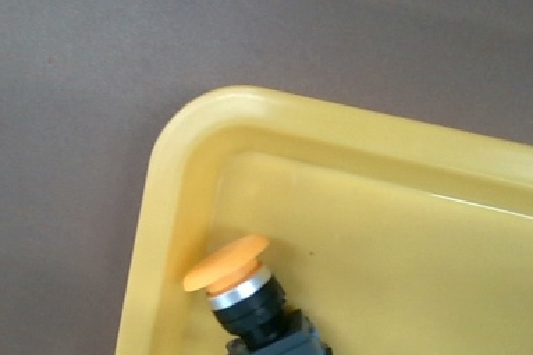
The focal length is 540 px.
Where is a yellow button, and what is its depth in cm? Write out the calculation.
Pixel: (223, 270)
Edges: (188, 290), (268, 242)
Span in pixels = √((268 − 188)² + (290 − 242)²) = 93 px
Physical span ≈ 3.6 cm
Distance = focal length × physical span / span in pixels = 540 × 3.6 / 93 = 20.9 cm
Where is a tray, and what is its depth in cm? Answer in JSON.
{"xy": [479, 277], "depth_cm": 22.2}
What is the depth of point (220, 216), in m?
0.232
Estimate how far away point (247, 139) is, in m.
0.213
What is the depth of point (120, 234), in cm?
24.2
